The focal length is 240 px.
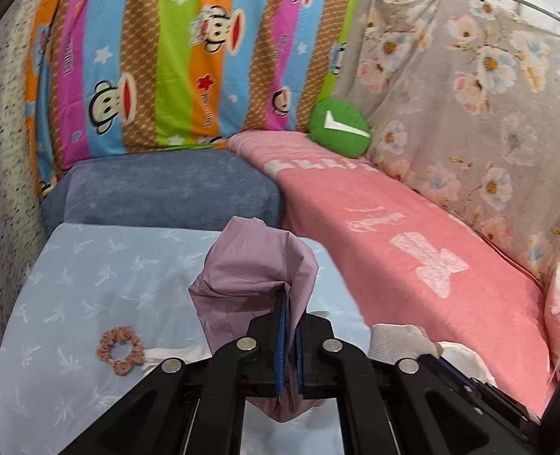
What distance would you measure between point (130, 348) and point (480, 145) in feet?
4.102

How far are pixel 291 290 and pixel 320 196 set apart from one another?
0.635 metres

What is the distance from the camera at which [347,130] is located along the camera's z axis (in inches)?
46.22

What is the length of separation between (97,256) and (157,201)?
0.254 meters

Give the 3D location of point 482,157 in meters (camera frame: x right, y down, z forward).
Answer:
(0.840, -0.305, 0.726)

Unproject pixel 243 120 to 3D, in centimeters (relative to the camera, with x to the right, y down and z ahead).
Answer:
(-16.6, -47.4, 99.7)

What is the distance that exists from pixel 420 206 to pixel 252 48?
0.922 meters

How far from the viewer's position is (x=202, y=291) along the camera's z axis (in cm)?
13.1

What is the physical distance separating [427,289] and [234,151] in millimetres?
901

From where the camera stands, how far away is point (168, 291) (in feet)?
1.211

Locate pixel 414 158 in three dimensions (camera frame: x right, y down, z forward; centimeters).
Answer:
(65.2, -34.6, 102.9)

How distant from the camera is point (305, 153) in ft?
3.351

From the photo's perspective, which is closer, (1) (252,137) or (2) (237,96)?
(2) (237,96)

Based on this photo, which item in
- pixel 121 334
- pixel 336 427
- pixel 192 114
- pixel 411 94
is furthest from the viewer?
pixel 411 94

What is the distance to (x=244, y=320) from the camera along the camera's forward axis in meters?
0.121

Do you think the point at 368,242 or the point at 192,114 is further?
the point at 192,114

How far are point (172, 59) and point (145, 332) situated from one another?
81.1cm

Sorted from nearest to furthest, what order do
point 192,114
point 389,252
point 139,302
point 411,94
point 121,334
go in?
point 121,334 < point 139,302 < point 389,252 < point 192,114 < point 411,94

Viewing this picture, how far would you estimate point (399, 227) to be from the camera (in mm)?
677

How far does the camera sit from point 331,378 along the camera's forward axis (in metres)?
0.065

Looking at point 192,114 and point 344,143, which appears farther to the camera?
point 344,143

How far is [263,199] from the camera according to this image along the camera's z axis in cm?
80.7

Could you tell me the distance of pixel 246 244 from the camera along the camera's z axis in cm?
12.5
